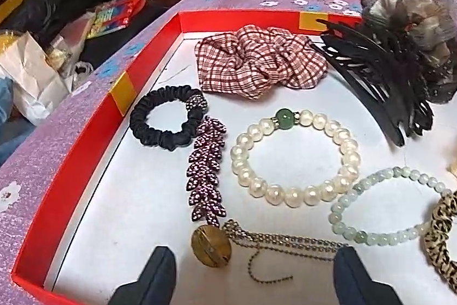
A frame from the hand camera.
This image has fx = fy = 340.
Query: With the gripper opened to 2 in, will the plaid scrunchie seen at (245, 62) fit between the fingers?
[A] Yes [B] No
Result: B
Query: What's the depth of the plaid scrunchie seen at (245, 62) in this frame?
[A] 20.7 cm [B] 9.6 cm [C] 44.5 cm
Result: A
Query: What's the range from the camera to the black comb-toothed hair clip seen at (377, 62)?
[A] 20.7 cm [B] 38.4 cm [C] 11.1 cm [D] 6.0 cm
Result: A
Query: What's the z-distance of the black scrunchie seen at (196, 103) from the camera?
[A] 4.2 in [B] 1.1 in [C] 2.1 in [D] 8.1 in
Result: D
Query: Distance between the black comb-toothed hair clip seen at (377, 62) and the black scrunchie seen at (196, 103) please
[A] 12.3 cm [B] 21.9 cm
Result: A
